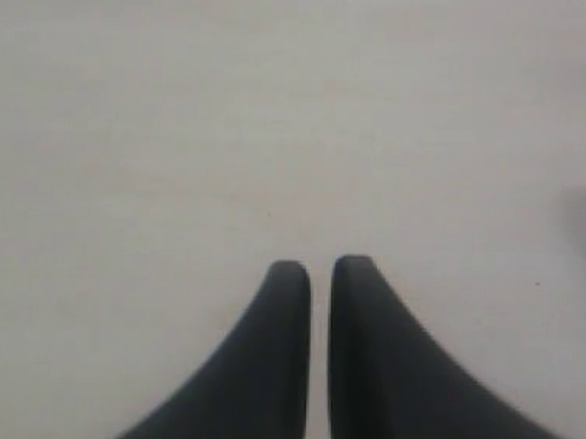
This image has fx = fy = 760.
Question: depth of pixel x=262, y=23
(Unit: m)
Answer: around 0.606 m

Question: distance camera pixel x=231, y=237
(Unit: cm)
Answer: around 39.9 cm

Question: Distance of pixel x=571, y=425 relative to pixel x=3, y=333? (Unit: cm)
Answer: around 24.6 cm

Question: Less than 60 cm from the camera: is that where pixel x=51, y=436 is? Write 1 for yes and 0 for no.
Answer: 1

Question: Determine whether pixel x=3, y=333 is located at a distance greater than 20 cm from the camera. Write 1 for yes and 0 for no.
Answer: 1

